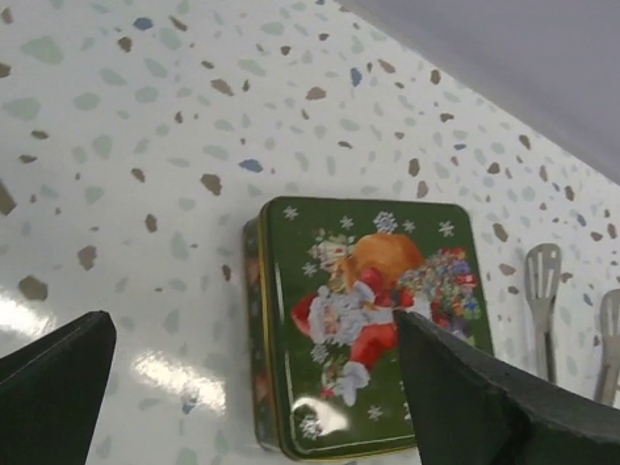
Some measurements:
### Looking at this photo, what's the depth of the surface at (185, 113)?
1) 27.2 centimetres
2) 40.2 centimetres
2)

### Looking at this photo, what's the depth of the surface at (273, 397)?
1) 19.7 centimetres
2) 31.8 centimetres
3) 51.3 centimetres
2)

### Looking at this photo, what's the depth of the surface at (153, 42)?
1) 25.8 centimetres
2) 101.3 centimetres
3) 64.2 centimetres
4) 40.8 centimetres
4)

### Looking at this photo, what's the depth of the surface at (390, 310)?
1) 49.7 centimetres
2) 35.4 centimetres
2)

